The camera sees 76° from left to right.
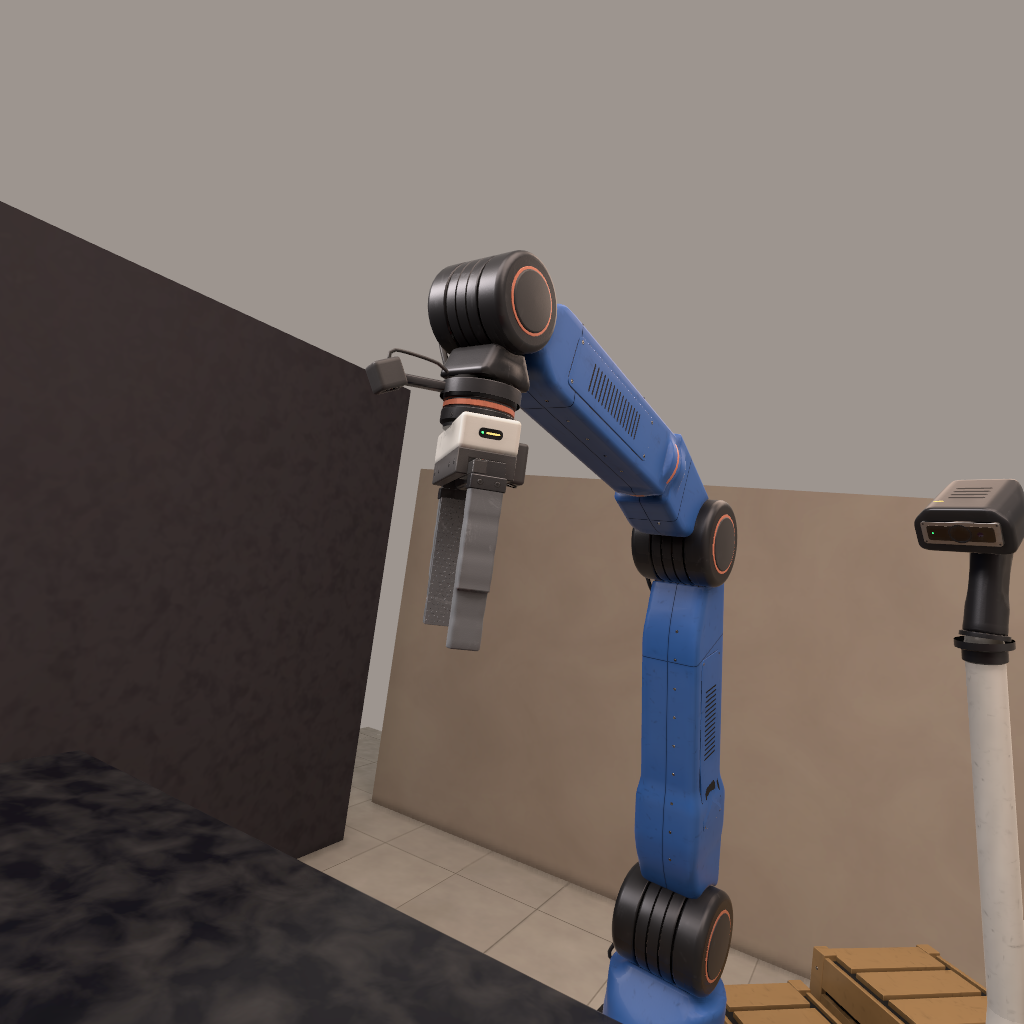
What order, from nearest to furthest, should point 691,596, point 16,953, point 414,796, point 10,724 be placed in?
point 16,953
point 691,596
point 10,724
point 414,796

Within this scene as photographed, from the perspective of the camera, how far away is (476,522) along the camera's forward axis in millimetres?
482

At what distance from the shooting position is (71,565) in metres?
1.556

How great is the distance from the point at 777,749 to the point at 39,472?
215.0 cm

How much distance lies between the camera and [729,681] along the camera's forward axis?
2.161m

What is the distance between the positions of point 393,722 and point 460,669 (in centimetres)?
41.5

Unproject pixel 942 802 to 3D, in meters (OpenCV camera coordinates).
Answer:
(1.201, 0.811, 1.838)

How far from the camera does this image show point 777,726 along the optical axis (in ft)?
6.797

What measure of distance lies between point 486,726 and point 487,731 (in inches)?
0.75

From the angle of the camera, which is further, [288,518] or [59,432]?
[288,518]

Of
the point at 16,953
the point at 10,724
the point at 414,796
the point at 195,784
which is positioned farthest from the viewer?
the point at 414,796

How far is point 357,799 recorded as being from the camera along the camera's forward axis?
282.4 cm

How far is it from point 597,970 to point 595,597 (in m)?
1.135

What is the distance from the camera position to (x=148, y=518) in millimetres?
1706

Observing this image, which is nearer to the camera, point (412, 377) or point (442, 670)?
point (412, 377)

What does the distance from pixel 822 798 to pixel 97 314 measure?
2.372 metres

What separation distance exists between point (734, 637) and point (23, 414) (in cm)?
204.5

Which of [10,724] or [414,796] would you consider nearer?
[10,724]

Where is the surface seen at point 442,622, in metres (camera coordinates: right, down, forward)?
(-0.065, 0.104, 0.619)

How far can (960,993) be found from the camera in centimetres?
115.7

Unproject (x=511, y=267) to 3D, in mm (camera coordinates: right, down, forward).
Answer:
(0, -195, 525)

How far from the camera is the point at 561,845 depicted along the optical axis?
237.2 centimetres

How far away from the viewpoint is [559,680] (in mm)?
2461
